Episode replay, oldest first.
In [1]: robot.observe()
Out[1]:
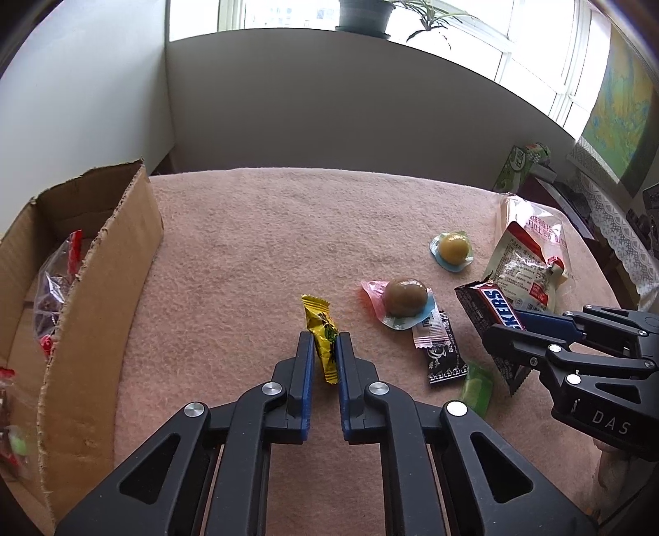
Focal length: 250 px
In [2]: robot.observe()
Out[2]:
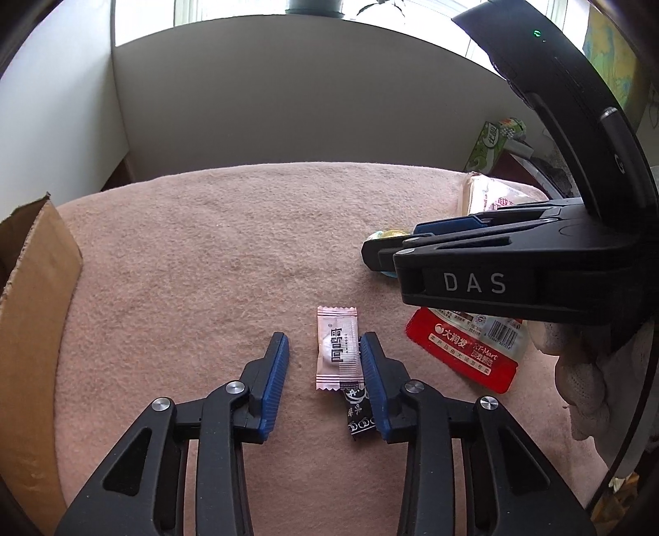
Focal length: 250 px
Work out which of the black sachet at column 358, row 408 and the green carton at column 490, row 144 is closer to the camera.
The black sachet.
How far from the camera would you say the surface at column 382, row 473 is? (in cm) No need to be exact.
Approx. 9 cm.
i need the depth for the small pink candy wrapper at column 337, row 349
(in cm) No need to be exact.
Approx. 12 cm.
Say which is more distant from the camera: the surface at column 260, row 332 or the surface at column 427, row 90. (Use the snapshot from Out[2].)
The surface at column 427, row 90.
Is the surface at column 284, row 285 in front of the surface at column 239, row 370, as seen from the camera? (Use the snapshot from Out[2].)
No.
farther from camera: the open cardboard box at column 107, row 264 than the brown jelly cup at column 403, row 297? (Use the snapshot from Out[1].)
No.
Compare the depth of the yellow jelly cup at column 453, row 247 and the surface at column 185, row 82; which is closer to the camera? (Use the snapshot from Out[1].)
The yellow jelly cup at column 453, row 247.
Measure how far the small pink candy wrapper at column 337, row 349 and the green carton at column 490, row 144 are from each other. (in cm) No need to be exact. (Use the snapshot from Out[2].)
Approx. 90 cm.
